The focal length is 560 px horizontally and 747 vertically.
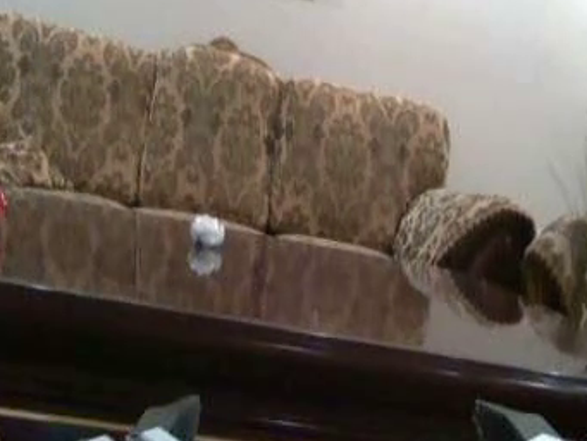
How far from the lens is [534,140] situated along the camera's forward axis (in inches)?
107.47

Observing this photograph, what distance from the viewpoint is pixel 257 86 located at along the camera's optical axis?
235.8 centimetres

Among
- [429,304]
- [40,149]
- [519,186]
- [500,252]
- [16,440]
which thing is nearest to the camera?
[16,440]

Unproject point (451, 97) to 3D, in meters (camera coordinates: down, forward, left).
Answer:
(-0.446, 2.691, -0.765)

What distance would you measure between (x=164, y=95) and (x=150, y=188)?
300mm

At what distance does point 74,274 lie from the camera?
23.99 inches

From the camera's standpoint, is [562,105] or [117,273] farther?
[562,105]

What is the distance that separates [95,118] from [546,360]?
1.979 metres

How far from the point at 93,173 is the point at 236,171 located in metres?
0.561

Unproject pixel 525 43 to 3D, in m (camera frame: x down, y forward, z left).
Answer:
(-0.642, 2.699, -1.129)

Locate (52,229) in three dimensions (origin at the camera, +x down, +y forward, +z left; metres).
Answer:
(0.010, 0.816, 0.349)

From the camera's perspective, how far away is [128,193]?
7.224 feet

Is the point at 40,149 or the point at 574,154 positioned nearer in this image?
the point at 40,149

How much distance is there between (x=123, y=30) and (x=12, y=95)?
55.6cm

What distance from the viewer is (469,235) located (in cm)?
176.0

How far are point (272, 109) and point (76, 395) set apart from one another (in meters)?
1.863

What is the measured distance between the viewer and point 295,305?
67.4 centimetres

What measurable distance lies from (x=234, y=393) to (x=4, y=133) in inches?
66.00

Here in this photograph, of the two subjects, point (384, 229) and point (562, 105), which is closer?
point (384, 229)

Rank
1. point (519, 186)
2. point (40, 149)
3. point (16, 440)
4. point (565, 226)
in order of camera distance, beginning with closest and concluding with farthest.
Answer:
point (16, 440), point (565, 226), point (40, 149), point (519, 186)

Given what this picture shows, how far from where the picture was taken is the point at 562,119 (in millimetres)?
2732

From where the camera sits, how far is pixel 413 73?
267.2cm

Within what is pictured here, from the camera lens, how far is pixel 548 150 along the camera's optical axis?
2737mm
